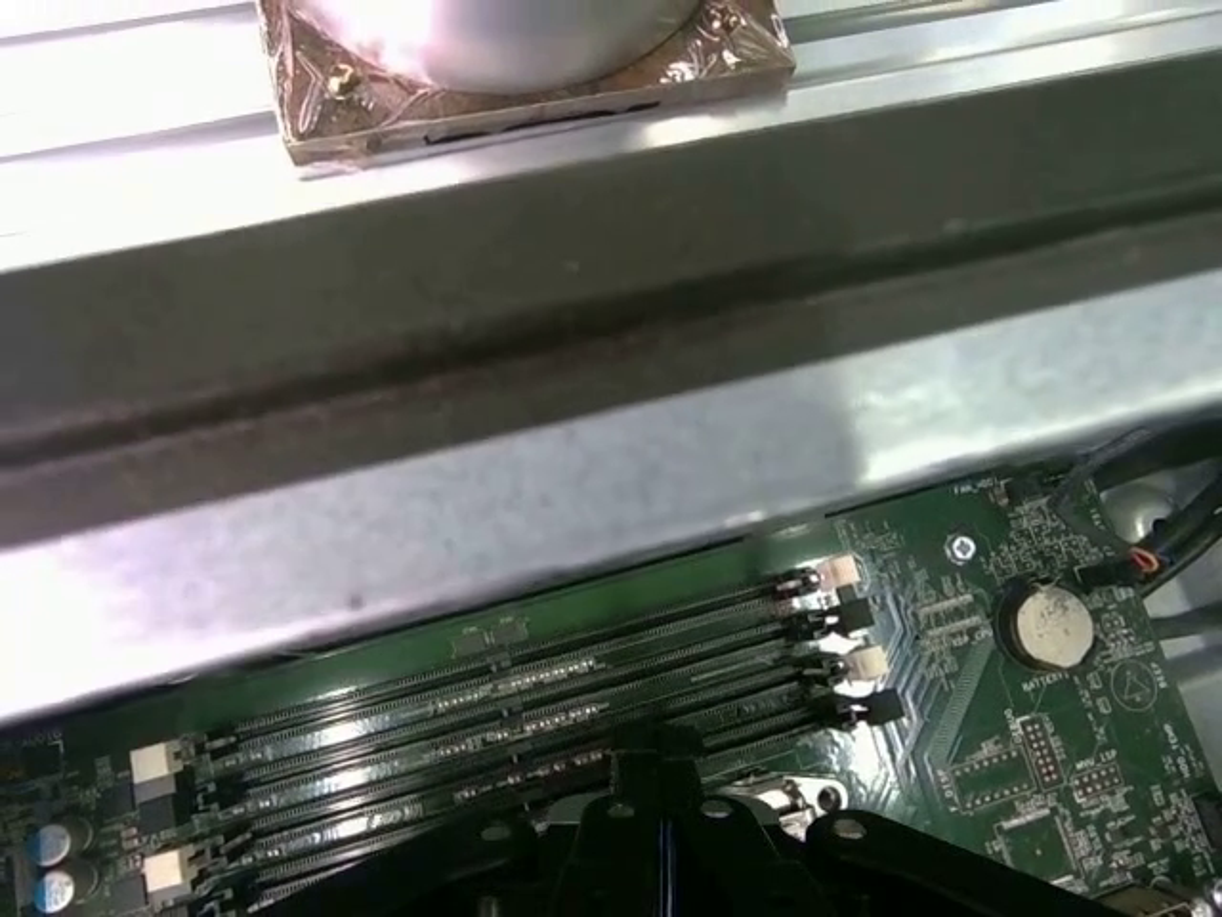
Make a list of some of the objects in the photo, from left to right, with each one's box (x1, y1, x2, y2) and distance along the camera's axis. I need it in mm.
green circuit board: [0, 476, 1216, 917], 167 mm
silver metal bar: [0, 271, 1222, 720], 31 mm
silver metal bar: [0, 0, 1222, 271], 225 mm
white round object: [27, 823, 73, 867], 153 mm
copper foil box: [258, 0, 794, 166], 221 mm
white round object: [294, 0, 699, 96], 211 mm
white round object: [1014, 586, 1096, 669], 184 mm
black cable: [1048, 430, 1155, 558], 199 mm
black cable: [1094, 416, 1222, 491], 223 mm
black cable: [1138, 476, 1222, 565], 208 mm
black cable: [1140, 512, 1222, 596], 207 mm
black cable: [1151, 602, 1222, 640], 212 mm

